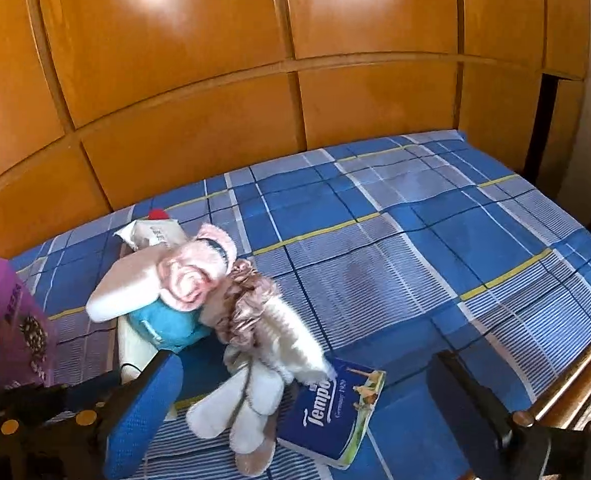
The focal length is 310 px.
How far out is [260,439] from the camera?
18.0cm

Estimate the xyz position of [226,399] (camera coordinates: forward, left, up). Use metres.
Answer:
(0.187, 0.047, -0.106)

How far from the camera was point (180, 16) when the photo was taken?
1.170ft

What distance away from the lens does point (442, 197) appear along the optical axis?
391mm

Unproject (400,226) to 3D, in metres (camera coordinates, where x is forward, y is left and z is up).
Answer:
(0.354, -0.124, 0.017)

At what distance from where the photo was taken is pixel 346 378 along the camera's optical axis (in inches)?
7.71

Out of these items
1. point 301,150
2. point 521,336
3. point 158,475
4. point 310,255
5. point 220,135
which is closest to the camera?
point 158,475

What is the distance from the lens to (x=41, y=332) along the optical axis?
24.9 cm

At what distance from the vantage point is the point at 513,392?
6.97 inches

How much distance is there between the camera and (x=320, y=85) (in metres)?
0.498

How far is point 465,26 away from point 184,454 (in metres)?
0.816

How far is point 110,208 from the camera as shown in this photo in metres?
0.503

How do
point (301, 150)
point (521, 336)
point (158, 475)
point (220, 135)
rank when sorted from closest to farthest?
point (158, 475) < point (521, 336) < point (220, 135) < point (301, 150)

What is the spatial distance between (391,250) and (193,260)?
0.211 m

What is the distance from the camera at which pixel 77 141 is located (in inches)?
16.11

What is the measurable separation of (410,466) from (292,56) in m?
0.552

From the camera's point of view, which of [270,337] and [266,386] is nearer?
[270,337]

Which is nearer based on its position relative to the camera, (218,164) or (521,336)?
(521,336)

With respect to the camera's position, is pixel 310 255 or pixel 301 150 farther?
pixel 301 150

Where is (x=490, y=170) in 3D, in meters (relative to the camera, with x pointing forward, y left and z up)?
(0.442, -0.326, 0.124)

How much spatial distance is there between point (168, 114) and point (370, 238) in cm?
37.1

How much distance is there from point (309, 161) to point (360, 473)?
17.74 inches

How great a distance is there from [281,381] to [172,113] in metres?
0.437
